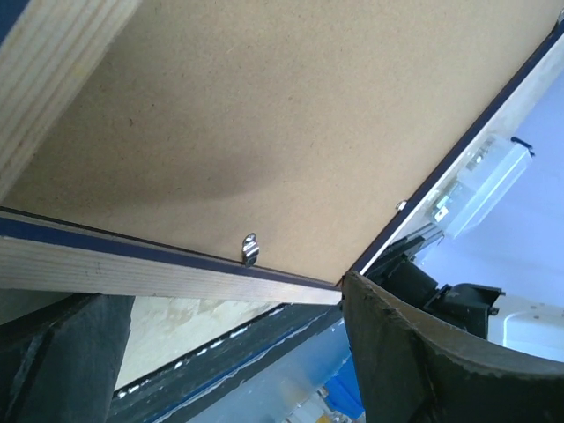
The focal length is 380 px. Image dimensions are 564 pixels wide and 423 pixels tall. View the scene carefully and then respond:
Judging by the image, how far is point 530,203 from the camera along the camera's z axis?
669 mm

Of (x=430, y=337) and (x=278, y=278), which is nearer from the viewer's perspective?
(x=430, y=337)

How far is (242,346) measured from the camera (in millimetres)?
314

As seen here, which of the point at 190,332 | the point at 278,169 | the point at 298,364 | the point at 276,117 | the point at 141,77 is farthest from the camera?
the point at 298,364

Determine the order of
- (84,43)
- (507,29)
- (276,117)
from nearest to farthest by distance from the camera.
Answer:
(84,43) → (276,117) → (507,29)

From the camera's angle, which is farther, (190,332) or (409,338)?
(190,332)

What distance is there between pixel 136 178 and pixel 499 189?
0.538 metres

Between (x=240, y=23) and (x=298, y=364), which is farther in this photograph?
(x=298, y=364)

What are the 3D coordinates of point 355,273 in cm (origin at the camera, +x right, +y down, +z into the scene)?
(2.7, 2.3, 14.1)

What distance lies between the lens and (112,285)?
117mm

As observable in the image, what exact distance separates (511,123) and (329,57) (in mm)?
505

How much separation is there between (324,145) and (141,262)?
105mm

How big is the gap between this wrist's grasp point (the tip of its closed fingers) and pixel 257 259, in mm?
58

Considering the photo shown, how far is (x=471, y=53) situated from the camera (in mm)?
264

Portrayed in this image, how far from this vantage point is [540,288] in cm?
67.9

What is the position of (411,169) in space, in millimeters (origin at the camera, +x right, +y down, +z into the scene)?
(103, -34, 312)

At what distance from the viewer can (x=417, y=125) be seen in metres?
0.264

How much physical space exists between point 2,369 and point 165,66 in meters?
0.079

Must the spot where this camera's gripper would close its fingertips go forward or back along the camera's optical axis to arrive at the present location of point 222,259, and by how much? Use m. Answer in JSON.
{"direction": "forward", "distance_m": 0.030}

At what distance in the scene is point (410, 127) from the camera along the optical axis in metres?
0.257

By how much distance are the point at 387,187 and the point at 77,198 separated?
0.772 ft

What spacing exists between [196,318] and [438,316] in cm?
35.7

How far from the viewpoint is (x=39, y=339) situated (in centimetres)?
7.7

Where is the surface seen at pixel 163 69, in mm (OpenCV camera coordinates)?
(-32, -38, 100)

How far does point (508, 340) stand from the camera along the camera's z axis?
16.83 inches

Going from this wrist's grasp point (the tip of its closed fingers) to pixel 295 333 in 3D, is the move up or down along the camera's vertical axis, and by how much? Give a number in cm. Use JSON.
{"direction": "down", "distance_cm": 10.5}

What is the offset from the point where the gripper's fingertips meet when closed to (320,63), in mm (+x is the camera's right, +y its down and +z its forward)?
(32, -83, 1)
